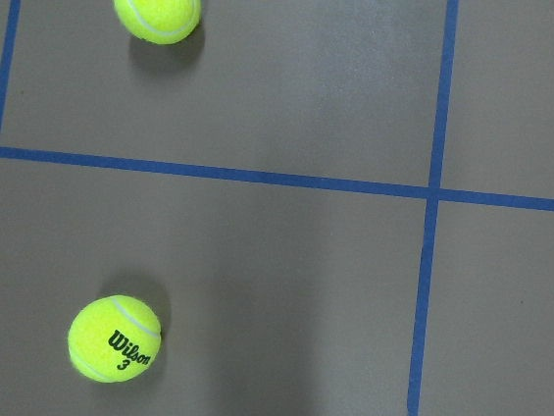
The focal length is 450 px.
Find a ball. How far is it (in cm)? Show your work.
Pixel: (114, 336)
Opposite edges: (114, 295), (114, 382)
Size in pixels = 382 − 295 = 87 px
True size ≈ 6.6 cm
Depth = focal length × true size ÷ size in pixels = 450 × 6.6 ÷ 87 = 34.1 cm
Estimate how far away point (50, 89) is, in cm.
41.7
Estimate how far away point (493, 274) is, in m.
0.38
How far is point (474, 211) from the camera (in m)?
0.39
